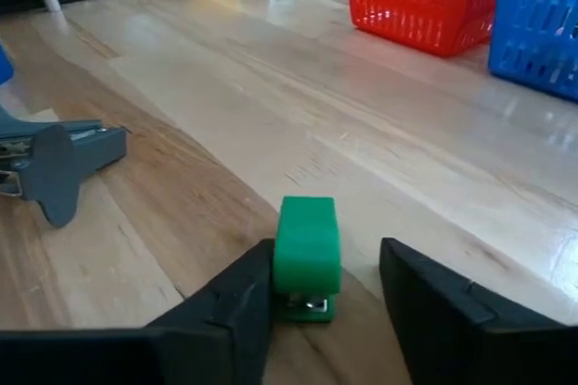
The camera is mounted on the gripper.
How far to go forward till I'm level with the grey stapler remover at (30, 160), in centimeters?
0.9 cm.
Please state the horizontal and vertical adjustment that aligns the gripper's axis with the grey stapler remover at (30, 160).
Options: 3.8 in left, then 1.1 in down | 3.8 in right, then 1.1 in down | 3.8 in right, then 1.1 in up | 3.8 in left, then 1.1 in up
3.8 in left, then 1.1 in up
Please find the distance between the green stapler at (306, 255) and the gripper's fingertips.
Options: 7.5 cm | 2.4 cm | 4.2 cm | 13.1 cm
2.4 cm
